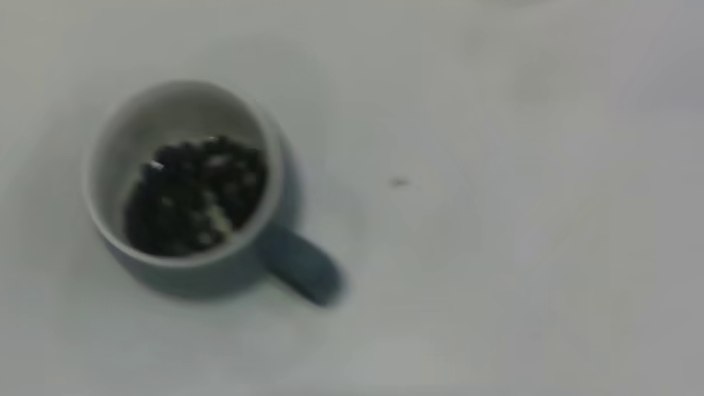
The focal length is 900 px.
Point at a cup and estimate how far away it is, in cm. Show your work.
Position in the image: (184, 111)
Opposite edges: (203, 283), (232, 93)
Apparent span = √((232 − 203)² + (283 − 93)²) = 192 px
Real span ≈ 9.1 cm
Depth = focal length × real span ÷ apparent span = 900 × 9.1 ÷ 192 = 42.7 cm
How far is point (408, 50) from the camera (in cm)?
45.5
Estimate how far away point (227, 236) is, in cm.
42.9
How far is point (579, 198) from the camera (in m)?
0.434
